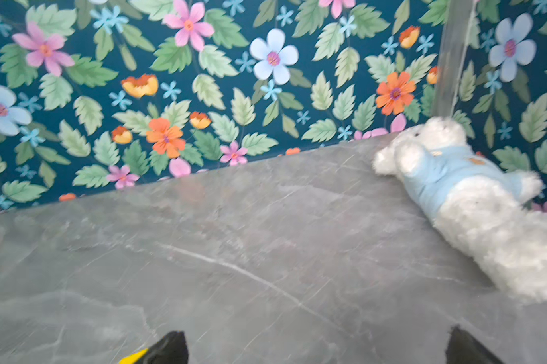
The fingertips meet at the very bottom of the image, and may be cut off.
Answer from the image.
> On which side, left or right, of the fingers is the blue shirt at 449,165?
right
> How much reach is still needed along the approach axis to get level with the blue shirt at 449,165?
around 25.0 centimeters
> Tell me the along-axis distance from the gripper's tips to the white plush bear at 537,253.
around 11.4 centimeters
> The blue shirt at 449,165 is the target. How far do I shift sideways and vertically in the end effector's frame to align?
17.4 centimeters right; 3.0 centimeters down
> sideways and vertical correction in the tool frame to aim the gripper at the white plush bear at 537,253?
18.6 centimeters right; 5.0 centimeters down
